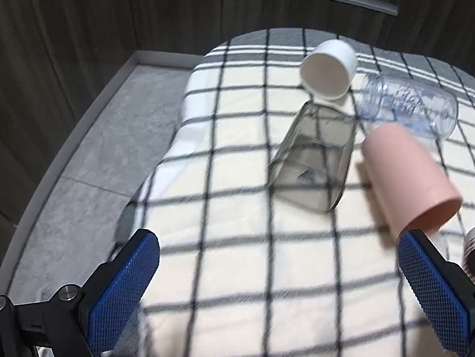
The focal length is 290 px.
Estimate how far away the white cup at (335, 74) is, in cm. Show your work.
True span: about 6.5 cm
Endpoints: (313, 52), (349, 88)
Span in pixels = sqrt((349 - 313)^2 + (88 - 52)^2) = 51 px
Depth = focal length * true span / span in pixels = 290 * 6.5 / 51 = 37.0 cm
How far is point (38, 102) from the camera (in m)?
0.603
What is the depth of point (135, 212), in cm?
25.1
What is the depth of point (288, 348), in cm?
19.0
